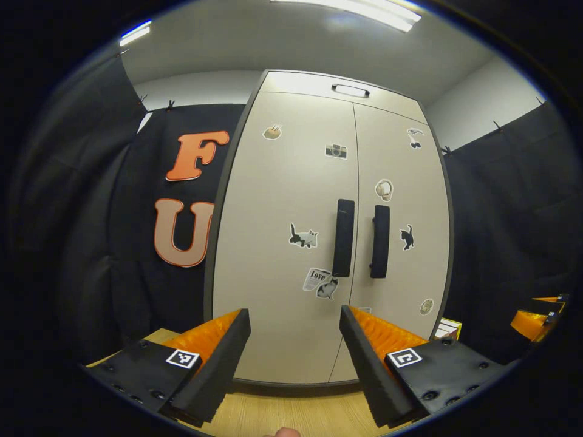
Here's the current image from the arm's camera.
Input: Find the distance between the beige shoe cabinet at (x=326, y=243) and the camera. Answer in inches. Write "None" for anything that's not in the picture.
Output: 12.8 inches
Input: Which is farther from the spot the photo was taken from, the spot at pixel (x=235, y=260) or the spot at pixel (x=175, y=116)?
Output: the spot at pixel (x=175, y=116)
